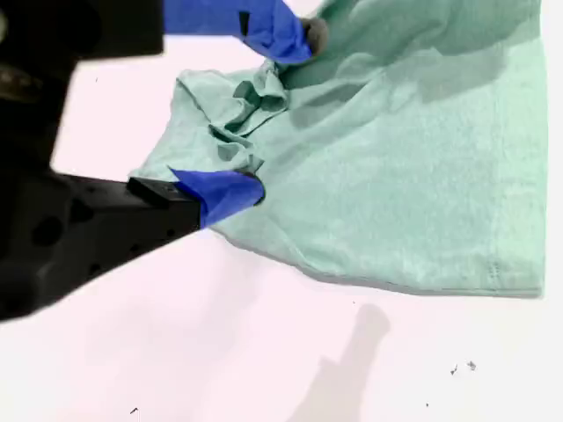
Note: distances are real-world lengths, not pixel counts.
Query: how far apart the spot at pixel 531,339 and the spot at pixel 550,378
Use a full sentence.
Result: The 3D distance between the spot at pixel 531,339 and the spot at pixel 550,378 comes to 1.2 centimetres.
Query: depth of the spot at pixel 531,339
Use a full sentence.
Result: The spot at pixel 531,339 lies at roughly 11.8 centimetres from the camera.
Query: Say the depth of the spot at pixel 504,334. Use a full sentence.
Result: The spot at pixel 504,334 lies at roughly 12.2 centimetres from the camera.
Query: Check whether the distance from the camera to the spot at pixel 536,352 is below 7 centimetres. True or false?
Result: false
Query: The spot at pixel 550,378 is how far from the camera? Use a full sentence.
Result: The spot at pixel 550,378 appears at a camera distance of 11.1 centimetres.
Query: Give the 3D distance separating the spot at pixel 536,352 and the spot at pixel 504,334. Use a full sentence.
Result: distance from the spot at pixel 536,352 to the spot at pixel 504,334 is roughly 1.0 centimetres
